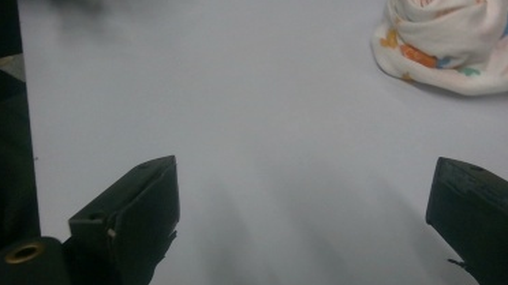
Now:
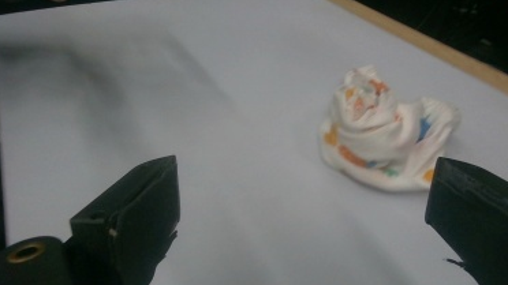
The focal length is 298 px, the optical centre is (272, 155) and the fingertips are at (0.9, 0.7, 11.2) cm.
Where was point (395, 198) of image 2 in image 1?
[476, 103]
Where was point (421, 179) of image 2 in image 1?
out of view
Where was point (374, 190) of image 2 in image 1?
[448, 95]
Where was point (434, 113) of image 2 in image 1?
out of view
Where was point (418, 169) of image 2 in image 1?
[506, 68]
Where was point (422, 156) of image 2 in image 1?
out of view
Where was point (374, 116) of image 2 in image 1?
out of view
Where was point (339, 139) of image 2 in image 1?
[401, 37]
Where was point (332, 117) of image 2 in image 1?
[390, 19]
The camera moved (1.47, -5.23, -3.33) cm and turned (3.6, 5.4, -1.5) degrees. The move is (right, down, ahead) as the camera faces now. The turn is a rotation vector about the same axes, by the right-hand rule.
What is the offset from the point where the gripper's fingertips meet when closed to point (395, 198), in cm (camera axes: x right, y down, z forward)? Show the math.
In image 1: (476, 103)
Lens distortion: small
With the camera's turn undone = (476, 103) rotated by (-3.6, -5.4, 1.5) degrees = (437, 129)
Parallax in y = 129 - 198 = -69 px
Pixels from centre = 129 - 155 = -26 px
Depth = (focal length * move down - pixels from centre * move ahead) / parallax = (298 * (-5.23) - (-26) * (-3.33)) / (-69) = (-1558.54 - 86.58) / (-69) = -1645.12 / (-69) = 23.8 cm
Right of the camera = (x - centre x) * depth / focal length = (395 - 272) * 23.8 / 298 = 9.8 cm
Down from the camera = (y - centre y) * depth / focal length = (198 - 155) * 23.8 / 298 = 3.4 cm
From the fingertips = (right, down, depth) - fingertips = (9.8, 3.4, 23.8) - (0.9, 0.7, 11.2) = (8.9, 2.7, 12.6) cm
Would closing now pinch that exact spot? no
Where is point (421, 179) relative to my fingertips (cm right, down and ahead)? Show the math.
In image 1: out of view, so can't triangulate
Estimated depth: about 24.4 cm
Right of the camera = (x - centre x) * depth / focal length = (421 - 272) * 24.4 / 298 = 12.2 cm
Down from the camera = (y - centre y) * depth / focal length = (179 - 155) * 24.4 / 298 = 2.0 cm
From the fingertips = (right, down, depth) - fingertips = (12.2, 2.0, 24.4) - (0.9, 0.7, 11.2) = (11.3, 1.3, 13.2) cm
Would closing now pinch that exact spot? no
